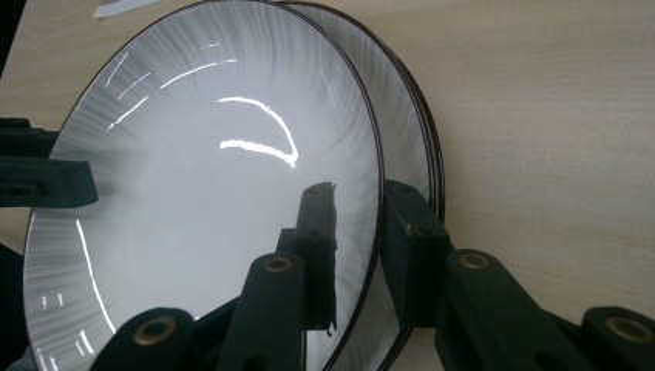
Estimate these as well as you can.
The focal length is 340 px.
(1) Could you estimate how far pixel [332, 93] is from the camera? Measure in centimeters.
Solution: 13.2
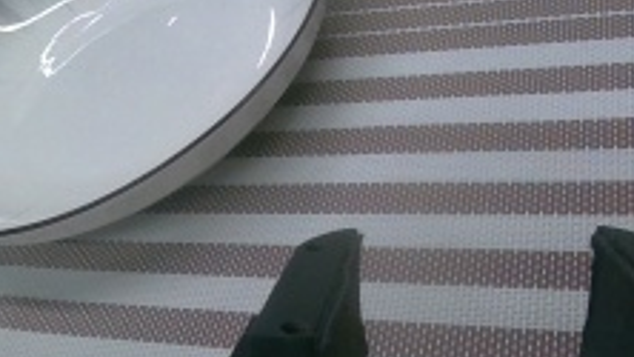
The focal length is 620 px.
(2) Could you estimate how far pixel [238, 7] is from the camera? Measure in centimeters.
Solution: 27.1
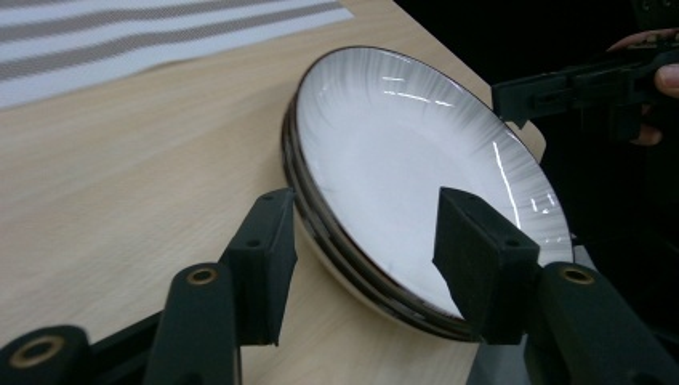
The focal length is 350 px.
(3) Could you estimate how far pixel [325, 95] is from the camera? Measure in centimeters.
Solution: 19.8
